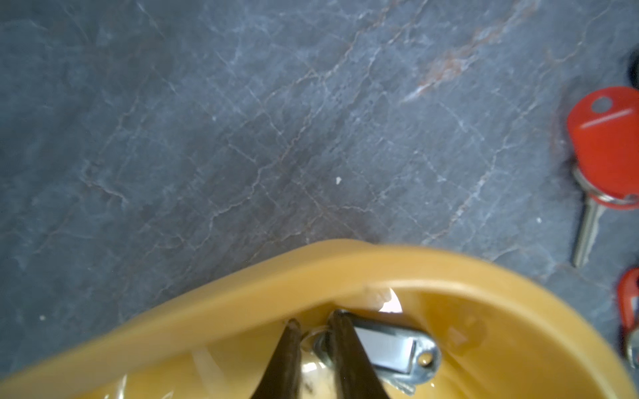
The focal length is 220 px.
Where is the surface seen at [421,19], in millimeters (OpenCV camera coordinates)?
(45, -73, 96)

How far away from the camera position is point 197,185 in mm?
94

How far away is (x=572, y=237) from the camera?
0.107 m

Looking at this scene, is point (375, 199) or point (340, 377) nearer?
point (340, 377)

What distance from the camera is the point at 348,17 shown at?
9.4cm

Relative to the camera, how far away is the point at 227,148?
0.094 m

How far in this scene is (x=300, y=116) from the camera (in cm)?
9.5

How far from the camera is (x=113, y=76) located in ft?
0.292

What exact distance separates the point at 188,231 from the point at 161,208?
0.046 feet

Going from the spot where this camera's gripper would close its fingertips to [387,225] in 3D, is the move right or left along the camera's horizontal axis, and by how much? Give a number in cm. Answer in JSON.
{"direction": "right", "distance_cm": 3.2}

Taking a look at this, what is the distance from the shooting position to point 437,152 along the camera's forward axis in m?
0.100

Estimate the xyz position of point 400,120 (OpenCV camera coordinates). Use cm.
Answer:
(3.7, -3.3, 9.8)

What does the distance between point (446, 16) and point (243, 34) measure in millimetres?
87

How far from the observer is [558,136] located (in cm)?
10.3

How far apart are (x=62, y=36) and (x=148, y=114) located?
41mm

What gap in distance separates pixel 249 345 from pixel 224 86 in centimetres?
10.1

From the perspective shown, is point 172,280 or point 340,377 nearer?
point 340,377

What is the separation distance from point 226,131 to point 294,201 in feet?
0.129

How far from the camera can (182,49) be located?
0.090 meters

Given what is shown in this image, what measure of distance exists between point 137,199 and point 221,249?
0.128 ft

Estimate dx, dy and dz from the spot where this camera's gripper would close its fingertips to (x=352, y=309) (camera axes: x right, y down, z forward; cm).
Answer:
(1.4, -0.9, -0.3)

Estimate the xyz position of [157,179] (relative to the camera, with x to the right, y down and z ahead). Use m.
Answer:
(-0.066, -0.008, 0.093)

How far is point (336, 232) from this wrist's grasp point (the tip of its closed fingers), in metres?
0.038
